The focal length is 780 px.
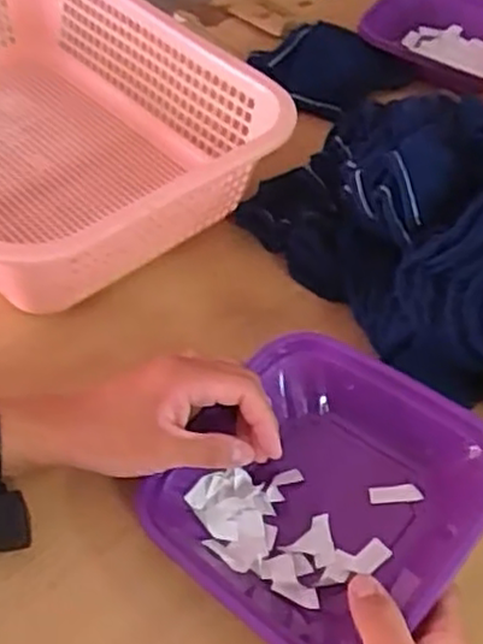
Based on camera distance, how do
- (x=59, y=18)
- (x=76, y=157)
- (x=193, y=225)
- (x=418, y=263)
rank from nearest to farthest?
(x=418, y=263) → (x=193, y=225) → (x=76, y=157) → (x=59, y=18)

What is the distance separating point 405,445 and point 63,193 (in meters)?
0.387

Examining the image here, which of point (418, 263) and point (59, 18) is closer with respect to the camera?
point (418, 263)

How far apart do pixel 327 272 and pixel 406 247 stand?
0.100 metres

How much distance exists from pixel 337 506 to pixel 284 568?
55mm

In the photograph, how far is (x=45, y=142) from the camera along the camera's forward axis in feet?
2.538

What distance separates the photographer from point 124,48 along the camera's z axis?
815 millimetres

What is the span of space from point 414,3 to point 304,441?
708 mm

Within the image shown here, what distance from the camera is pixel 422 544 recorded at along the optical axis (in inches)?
18.52

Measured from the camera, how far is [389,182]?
596mm

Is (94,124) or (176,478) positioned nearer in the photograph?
(176,478)

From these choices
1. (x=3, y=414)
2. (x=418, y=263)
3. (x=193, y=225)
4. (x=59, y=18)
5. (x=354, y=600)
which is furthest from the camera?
(x=59, y=18)

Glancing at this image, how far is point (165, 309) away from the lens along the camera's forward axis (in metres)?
0.634

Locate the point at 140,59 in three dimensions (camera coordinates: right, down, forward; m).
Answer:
(-0.103, -0.266, 0.803)

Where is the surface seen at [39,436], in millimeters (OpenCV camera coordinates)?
(-123, 70, 468)

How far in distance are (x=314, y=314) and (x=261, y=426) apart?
0.569ft

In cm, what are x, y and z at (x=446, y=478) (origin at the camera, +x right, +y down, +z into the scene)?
(12.6, 9.7, 49.0)

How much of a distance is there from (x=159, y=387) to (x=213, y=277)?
8.15 inches

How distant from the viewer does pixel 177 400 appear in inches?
18.67

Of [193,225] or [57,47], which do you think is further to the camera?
[57,47]

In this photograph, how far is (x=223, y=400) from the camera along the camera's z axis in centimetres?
48.1

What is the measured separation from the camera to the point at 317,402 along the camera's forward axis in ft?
1.813

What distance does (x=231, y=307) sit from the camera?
639mm
